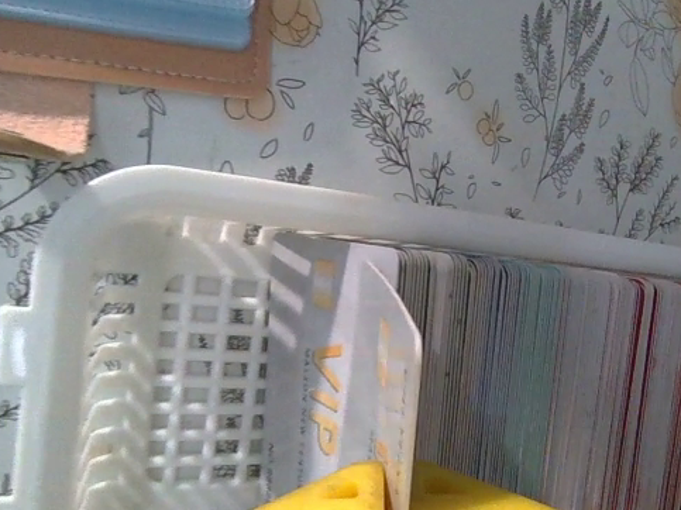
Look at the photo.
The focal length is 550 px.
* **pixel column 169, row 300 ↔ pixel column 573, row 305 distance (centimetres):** 9.9
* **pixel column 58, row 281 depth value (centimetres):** 10.0
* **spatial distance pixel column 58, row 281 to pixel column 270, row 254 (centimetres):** 5.9
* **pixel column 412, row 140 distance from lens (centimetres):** 16.5
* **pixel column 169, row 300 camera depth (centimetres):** 14.5
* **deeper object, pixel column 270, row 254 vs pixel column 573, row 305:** pixel column 270, row 254
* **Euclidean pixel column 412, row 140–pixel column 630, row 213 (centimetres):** 9.4
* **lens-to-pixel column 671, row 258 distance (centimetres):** 14.9
